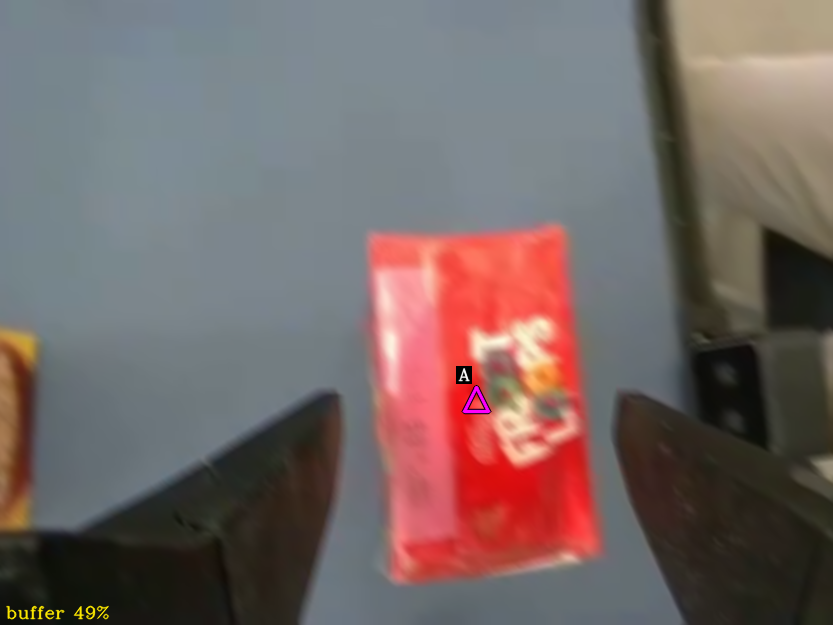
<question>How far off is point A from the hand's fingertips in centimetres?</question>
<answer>0.4 cm</answer>
